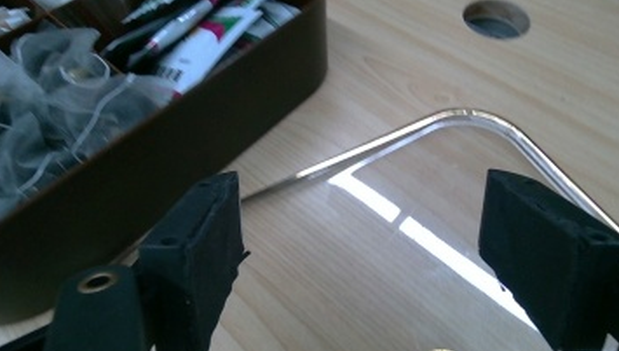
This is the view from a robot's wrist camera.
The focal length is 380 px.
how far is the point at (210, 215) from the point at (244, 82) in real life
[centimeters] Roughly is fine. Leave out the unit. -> 13
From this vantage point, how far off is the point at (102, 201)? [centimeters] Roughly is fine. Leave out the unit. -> 17
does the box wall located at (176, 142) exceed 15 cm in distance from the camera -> Yes
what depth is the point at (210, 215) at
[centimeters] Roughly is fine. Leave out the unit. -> 8
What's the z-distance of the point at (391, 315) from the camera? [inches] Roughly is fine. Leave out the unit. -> 7
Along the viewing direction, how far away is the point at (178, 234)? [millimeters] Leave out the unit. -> 71
